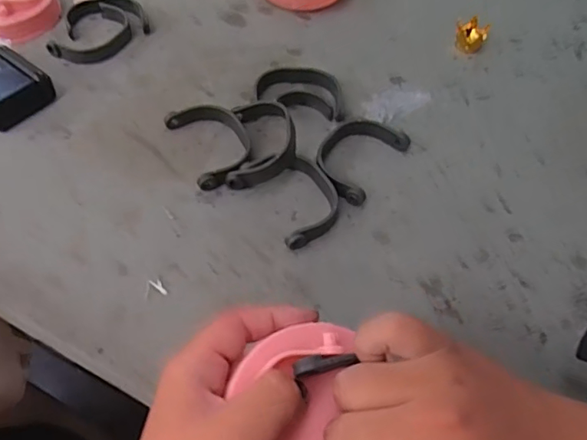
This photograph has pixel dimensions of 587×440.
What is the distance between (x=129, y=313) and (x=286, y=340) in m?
0.13

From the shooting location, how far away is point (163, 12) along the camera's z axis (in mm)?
503

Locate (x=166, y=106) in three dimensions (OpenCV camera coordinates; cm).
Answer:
(-10.4, -9.3, 43.1)

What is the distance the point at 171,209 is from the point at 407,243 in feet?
0.54

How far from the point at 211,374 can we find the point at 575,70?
0.43 m

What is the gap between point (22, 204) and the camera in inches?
14.32

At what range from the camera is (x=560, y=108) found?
0.46 meters

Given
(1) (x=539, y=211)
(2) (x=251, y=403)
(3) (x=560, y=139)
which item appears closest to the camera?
(2) (x=251, y=403)

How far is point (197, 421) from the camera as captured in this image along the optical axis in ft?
0.65

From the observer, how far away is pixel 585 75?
0.48 meters

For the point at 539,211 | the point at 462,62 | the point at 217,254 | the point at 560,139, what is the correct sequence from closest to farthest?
the point at 217,254, the point at 539,211, the point at 560,139, the point at 462,62

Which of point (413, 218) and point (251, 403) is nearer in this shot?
point (251, 403)

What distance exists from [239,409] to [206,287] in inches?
5.77

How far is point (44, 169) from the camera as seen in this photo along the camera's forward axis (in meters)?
0.38

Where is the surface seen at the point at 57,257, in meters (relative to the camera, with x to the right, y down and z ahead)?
(-0.154, 0.024, 0.340)

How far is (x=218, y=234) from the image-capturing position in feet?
1.18

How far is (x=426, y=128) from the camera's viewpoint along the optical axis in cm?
43.3

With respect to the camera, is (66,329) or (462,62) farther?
(462,62)

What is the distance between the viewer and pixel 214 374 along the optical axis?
22.9 cm

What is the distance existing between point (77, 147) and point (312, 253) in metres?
0.20

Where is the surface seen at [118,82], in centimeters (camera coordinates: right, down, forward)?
(-14.8, -11.6, 44.3)

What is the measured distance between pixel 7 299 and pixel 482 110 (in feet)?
1.26

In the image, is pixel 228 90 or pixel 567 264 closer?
pixel 567 264
